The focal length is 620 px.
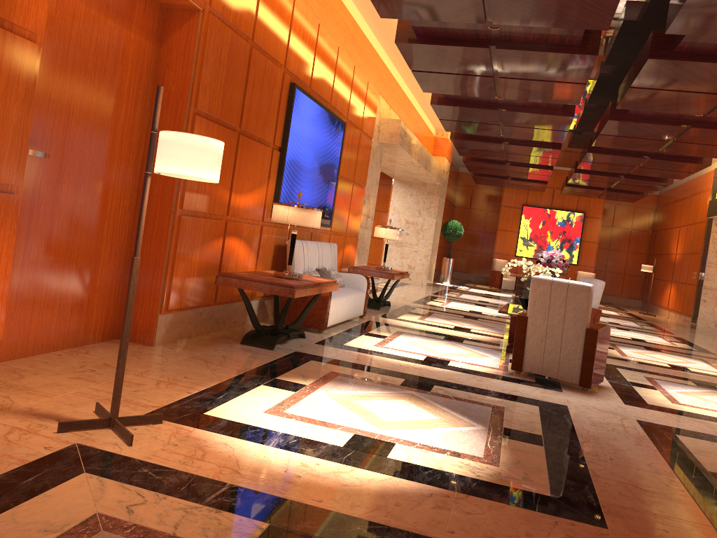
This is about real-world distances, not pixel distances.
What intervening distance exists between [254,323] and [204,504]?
323 centimetres

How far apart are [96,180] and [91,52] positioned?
873 mm

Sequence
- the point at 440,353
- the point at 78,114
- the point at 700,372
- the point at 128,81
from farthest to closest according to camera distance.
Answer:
the point at 700,372
the point at 440,353
the point at 128,81
the point at 78,114

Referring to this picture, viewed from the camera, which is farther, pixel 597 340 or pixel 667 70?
pixel 667 70

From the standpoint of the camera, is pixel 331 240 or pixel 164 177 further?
pixel 331 240

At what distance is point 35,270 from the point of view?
3974 mm

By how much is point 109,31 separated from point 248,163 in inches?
73.3

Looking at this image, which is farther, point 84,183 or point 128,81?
point 128,81

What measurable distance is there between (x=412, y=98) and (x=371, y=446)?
35.3ft

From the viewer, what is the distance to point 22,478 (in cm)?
235

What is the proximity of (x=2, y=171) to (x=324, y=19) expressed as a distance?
196 inches

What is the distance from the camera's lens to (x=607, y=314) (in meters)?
15.7

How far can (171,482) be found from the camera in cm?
249

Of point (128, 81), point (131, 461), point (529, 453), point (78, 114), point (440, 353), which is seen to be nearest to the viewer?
point (131, 461)

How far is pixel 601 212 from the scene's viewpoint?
65.7 ft

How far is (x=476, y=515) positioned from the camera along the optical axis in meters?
2.61

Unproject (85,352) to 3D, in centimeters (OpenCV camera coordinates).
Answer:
(-192, 76, 437)

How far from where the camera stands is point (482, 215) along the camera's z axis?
23.1m

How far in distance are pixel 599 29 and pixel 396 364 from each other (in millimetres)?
3578

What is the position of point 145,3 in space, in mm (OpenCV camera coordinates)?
(-1595, -1803, 4657)

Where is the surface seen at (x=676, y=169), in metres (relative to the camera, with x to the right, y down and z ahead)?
(6.27, -1.48, 12.23)

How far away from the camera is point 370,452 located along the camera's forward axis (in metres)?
3.17

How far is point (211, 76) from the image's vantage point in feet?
16.4
